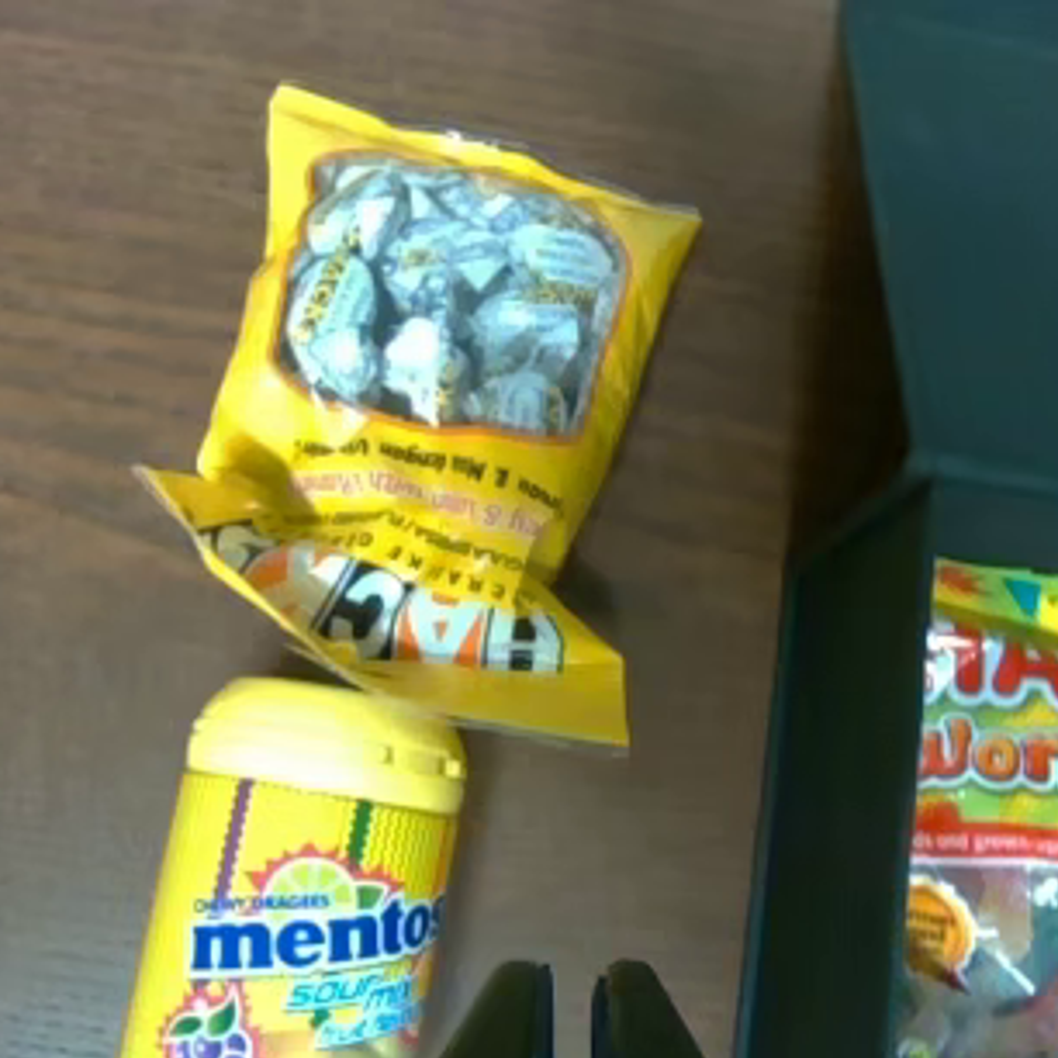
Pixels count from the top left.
If the camera pans right, does the lid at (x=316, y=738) leave the frame earlier or later than whatever is at the centre right now? earlier
Gust hitting the lid on its centre-facing side: would it move left or right in the photo? left
